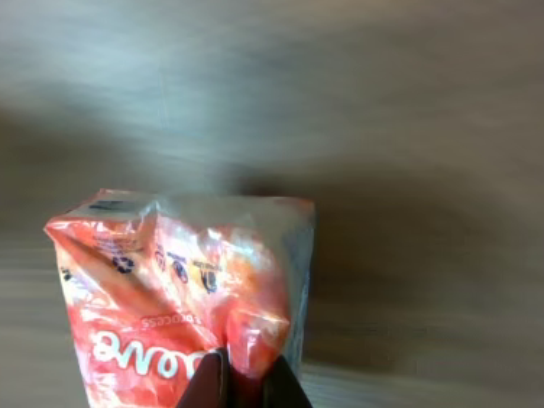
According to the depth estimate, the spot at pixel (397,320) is 0.118 m from the camera.
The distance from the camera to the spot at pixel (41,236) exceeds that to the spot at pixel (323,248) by 0.046 m.
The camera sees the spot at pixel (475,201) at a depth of 0.105 m.
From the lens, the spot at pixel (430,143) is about 0.106 m away.
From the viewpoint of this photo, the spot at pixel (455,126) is 0.103 m away.
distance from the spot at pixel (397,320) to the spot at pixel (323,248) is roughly 0.025 m
